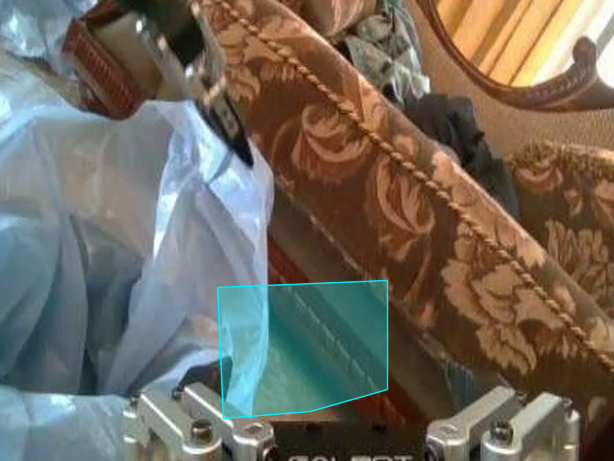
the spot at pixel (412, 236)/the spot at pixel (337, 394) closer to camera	the spot at pixel (412, 236)
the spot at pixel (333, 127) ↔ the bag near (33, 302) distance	569 millimetres
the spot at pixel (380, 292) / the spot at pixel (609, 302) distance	795 millimetres
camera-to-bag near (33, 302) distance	334 millimetres
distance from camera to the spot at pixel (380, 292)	782 millimetres
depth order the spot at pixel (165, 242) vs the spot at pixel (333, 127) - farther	the spot at pixel (333, 127)
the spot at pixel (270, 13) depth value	884 millimetres
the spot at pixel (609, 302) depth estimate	1184 millimetres
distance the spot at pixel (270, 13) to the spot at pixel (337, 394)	629 millimetres
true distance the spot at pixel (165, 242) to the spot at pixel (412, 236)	474 millimetres
